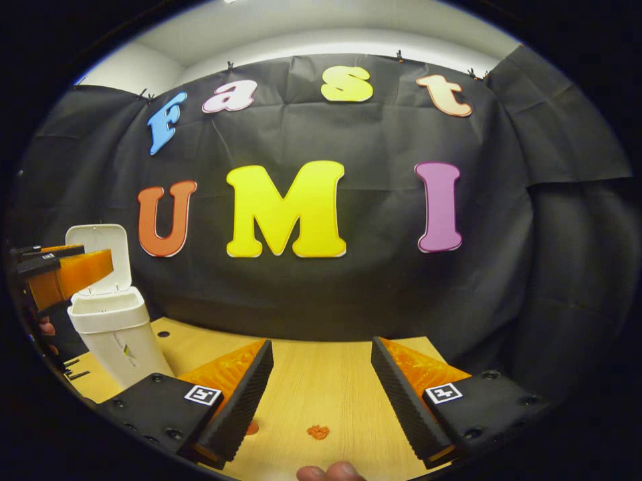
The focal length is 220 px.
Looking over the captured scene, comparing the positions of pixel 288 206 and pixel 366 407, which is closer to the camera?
pixel 366 407

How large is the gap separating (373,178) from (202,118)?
2.307ft

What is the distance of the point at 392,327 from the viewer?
673 millimetres

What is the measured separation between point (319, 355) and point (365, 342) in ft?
0.62

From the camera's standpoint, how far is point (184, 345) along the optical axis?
0.58m

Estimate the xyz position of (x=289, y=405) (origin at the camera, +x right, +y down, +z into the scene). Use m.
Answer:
(-0.081, 0.458, 0.371)

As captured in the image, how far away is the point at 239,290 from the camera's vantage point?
0.65 metres

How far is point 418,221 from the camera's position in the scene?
1.923ft

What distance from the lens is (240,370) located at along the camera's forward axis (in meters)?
0.10

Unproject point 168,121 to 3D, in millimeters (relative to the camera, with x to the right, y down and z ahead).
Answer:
(-678, -609, 625)

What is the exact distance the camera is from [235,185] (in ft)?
2.06

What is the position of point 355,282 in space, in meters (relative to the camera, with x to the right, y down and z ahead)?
(0.103, 0.142, 0.625)

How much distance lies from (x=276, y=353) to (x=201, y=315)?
335 mm

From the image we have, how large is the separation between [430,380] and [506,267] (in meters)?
0.78

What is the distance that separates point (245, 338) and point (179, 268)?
384 mm

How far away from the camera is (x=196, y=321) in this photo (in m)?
0.71

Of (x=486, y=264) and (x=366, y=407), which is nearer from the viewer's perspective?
(x=366, y=407)

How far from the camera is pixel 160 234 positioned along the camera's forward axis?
2.110ft

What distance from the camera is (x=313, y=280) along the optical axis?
62.9 centimetres

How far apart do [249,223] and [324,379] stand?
0.57 meters
